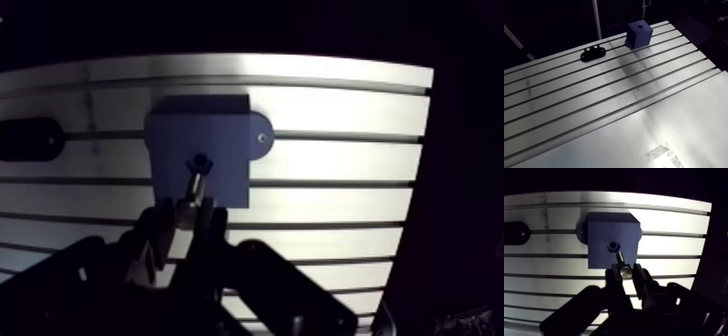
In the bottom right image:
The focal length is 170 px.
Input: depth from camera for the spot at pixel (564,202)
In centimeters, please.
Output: About 28.4 cm.
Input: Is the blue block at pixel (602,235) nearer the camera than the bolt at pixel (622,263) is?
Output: No.
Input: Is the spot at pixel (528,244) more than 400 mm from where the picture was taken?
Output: No.
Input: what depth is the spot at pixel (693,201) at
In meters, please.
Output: About 0.306 m.
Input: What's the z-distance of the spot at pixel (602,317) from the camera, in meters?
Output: About 0.403 m.
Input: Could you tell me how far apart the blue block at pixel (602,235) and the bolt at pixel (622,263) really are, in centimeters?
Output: About 7.1 cm.
